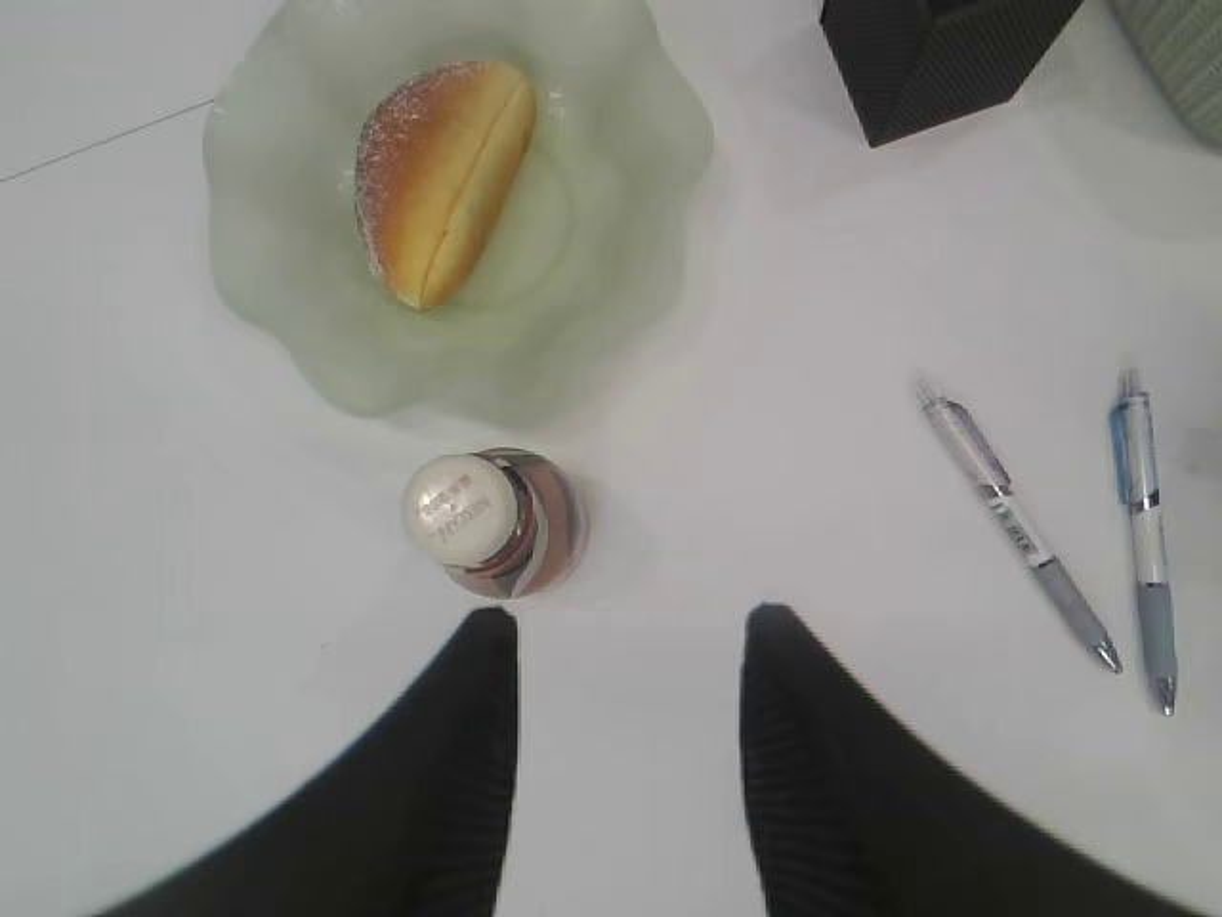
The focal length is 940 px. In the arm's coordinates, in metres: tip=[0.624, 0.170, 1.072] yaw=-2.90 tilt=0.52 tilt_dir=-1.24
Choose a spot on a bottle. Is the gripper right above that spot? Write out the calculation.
Bottle: pixel (499, 516)
Spot straight below the gripper: (652, 601)
Error right in the picture ≈ -0.043 m
Error up in the picture ≈ 0.028 m
Picture right, in the arm's axes = (cos(yaw), sin(yaw)) = (cos(-2.90), sin(-2.90)) = (-0.971, -0.239)
Picture up, in the arm's axes = (-sin(yaw), cos(yaw)) = (0.239, -0.971)
Move = error right * picture right + error up * picture up = -0.043 * (-0.971, -0.239) + 0.028 * (0.239, -0.971) = (0.048, -0.017) m
New position = tip + move = (0.624, 0.170) + (0.048, -0.017) = (0.672, 0.153) m
Length of the move = sqrt(0.048^2 + (-0.017)^2) = 0.051 m
Lined up (within 0.02 m)? 0.051 >= 0.02, so no
